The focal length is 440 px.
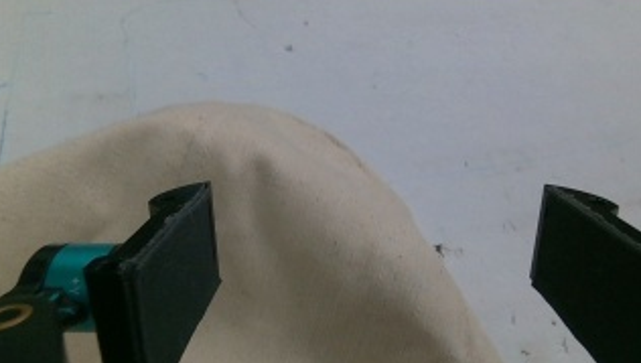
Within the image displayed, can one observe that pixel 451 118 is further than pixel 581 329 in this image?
Yes

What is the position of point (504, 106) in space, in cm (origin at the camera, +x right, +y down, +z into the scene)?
(11.1, -4.5, 26.3)

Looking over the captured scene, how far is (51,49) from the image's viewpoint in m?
0.240

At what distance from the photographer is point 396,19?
1.036ft

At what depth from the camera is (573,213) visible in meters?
0.086

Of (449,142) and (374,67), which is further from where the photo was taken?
(374,67)

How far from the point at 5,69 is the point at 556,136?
0.298 metres

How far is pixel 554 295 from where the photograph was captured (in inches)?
3.62

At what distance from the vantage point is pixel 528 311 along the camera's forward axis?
0.566ft

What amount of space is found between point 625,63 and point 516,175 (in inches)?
7.09

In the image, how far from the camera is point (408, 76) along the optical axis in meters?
0.271

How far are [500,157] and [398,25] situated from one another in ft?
0.430

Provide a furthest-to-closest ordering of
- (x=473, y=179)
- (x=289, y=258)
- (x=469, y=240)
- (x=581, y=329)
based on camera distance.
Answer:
1. (x=473, y=179)
2. (x=469, y=240)
3. (x=289, y=258)
4. (x=581, y=329)

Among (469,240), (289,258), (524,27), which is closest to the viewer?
(289,258)

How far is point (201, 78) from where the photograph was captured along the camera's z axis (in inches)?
9.50

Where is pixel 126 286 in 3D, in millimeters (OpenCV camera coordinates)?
(-28, 15, 64)

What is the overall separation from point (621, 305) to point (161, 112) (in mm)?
123

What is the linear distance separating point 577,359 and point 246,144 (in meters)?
0.145

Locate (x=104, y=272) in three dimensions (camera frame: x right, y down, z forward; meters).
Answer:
(-0.031, 0.013, 0.064)

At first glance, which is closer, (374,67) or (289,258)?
(289,258)

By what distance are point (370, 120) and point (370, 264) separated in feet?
0.425

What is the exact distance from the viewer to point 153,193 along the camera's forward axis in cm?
12.7

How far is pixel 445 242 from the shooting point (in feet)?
0.624
